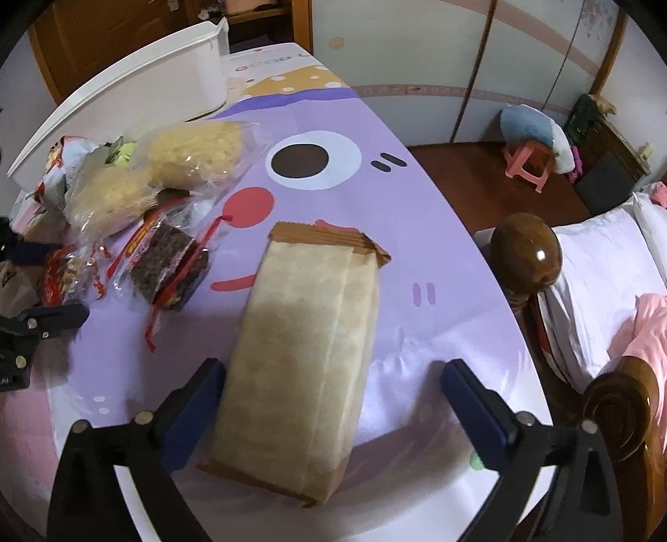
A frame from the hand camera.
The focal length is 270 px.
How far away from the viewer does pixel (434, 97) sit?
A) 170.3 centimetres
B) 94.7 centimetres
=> B)
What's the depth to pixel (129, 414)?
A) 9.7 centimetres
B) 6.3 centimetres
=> A)
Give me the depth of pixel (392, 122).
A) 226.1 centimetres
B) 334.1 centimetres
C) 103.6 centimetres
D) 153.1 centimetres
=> C)
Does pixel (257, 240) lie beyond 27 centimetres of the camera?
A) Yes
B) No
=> B)
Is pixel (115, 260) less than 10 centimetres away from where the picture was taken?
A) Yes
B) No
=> B)
